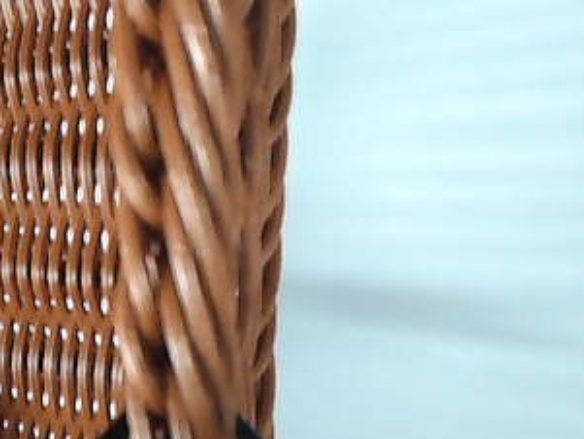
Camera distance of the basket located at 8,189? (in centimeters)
Around 19.6cm.
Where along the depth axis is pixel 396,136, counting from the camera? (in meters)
That's 0.321m.
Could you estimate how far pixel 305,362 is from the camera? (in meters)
Estimated at 0.318m.
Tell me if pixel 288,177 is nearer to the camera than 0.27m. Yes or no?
no
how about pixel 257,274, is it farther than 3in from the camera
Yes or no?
yes
